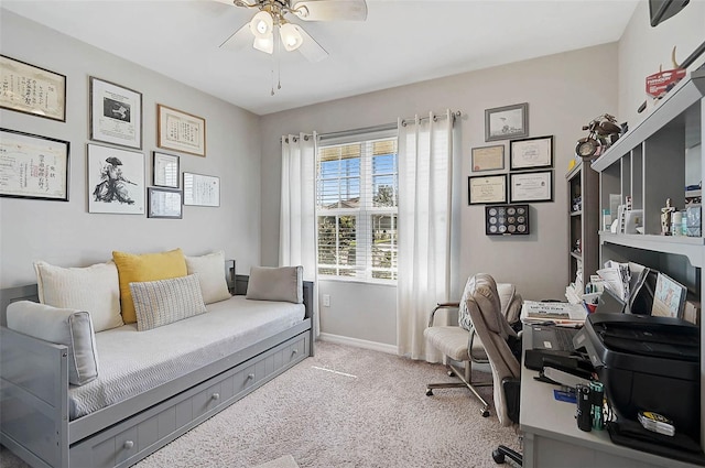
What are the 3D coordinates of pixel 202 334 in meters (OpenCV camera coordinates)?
(-1.04, 0.69, 2.33)

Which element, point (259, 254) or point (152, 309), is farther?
point (259, 254)

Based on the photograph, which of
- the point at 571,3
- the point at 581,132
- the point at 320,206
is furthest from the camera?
the point at 320,206

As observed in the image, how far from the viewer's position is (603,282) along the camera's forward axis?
1793 millimetres

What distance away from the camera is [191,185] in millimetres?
3312

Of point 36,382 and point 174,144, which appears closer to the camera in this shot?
point 36,382

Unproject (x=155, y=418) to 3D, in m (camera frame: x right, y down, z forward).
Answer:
(-1.12, 1.05, 1.92)

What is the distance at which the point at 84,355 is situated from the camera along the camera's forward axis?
1633 millimetres

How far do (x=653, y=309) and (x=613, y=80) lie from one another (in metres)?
2.01

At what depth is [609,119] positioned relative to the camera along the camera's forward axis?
1.87m

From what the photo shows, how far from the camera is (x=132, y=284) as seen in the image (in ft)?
7.95

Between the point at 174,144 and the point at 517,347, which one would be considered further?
the point at 174,144

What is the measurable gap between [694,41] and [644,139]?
685 mm

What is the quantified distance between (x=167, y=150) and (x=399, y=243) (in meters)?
2.33

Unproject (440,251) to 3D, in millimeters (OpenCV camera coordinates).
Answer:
(801, 161, 3080)

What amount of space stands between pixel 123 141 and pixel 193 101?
33.1 inches

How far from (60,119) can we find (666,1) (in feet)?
11.0

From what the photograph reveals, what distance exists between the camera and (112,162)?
2686 mm

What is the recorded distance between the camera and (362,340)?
3.53m

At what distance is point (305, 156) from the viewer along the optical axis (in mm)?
3705

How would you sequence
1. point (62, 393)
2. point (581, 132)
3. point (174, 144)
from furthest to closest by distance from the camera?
1. point (174, 144)
2. point (581, 132)
3. point (62, 393)

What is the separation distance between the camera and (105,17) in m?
2.20

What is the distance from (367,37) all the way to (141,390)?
2659 millimetres
